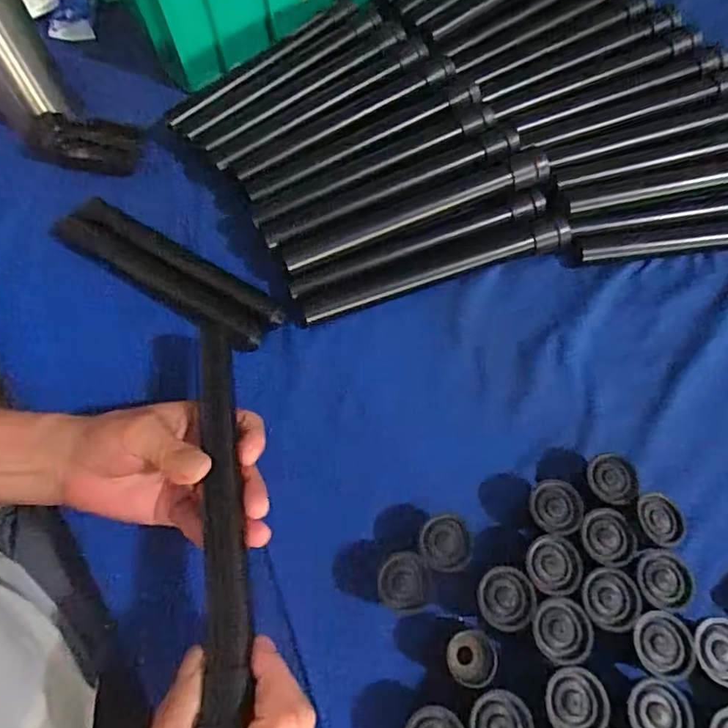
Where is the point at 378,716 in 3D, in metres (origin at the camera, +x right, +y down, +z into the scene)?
(0.010, 0.213, 0.351)

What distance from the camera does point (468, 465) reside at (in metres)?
0.410

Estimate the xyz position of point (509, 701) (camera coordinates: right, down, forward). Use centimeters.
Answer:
(8.4, 19.0, 32.4)

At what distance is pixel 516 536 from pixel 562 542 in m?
0.035

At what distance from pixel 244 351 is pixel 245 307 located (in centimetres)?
3.7

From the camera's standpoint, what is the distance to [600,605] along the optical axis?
0.344 meters

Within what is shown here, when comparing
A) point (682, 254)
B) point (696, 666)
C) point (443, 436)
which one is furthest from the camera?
point (682, 254)

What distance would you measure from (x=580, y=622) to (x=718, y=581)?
10.0 centimetres

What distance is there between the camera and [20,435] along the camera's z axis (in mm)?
369

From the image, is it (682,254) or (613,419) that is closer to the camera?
(613,419)

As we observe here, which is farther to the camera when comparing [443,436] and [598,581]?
[443,436]

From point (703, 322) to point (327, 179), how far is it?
348 millimetres

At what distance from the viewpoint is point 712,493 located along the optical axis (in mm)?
396

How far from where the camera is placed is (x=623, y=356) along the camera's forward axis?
0.446m

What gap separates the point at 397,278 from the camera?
18.06 inches

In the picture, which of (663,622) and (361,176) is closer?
(663,622)

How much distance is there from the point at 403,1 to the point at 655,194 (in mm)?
332

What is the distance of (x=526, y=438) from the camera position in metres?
0.419

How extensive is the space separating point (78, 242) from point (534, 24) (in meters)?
0.513

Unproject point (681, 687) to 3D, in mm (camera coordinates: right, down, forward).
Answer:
(183, 184, 323)

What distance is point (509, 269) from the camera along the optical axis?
46.6 cm

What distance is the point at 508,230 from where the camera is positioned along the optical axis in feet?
1.544

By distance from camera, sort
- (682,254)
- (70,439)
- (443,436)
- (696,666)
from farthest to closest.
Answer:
1. (682,254)
2. (443,436)
3. (70,439)
4. (696,666)
